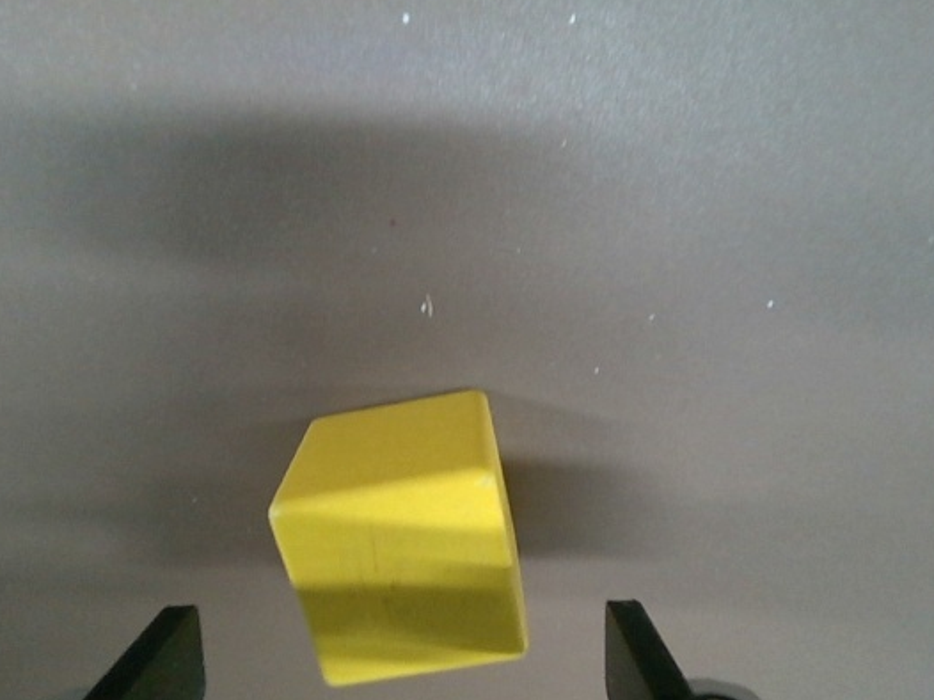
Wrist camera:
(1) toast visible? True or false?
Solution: False.
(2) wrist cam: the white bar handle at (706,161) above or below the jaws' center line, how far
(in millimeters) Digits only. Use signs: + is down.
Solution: Not in view.
